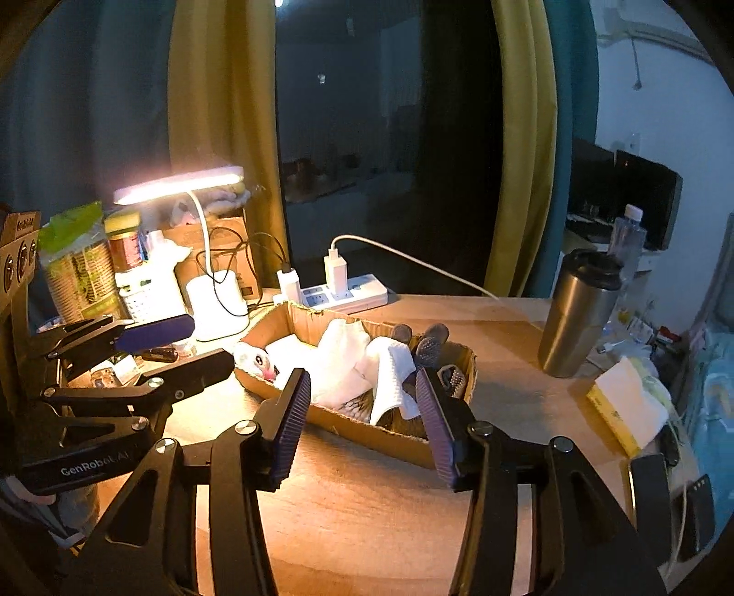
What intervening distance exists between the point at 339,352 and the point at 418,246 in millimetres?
752

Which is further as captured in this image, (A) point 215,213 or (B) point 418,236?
(B) point 418,236

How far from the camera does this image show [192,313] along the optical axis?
0.448 meters

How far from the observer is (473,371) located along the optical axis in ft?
0.863

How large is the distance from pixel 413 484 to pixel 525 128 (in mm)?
881

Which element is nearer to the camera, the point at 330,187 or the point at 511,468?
the point at 511,468

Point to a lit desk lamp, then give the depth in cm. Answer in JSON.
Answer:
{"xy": [179, 184], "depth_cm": 23.3}

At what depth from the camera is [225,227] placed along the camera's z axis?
412 mm

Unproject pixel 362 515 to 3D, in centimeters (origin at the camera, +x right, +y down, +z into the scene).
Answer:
(0.0, 19.7, 20.4)

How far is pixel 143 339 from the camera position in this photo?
14.0 cm

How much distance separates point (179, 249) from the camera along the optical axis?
392 millimetres

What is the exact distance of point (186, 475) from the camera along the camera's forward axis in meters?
0.061

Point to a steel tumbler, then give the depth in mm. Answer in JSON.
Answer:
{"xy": [578, 312], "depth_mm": 260}

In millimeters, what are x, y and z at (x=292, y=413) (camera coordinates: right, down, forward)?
(-25, 41, 94)

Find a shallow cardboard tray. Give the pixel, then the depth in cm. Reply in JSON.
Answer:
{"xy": [340, 424], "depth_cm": 24.6}

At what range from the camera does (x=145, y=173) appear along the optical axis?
461 millimetres

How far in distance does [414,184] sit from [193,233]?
2.295 ft

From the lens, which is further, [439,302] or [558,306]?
[439,302]

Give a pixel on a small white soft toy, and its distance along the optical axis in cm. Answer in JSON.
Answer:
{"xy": [255, 358], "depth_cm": 29.5}

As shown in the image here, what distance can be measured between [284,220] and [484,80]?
867 millimetres

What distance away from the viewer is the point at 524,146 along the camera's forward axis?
2.088 ft
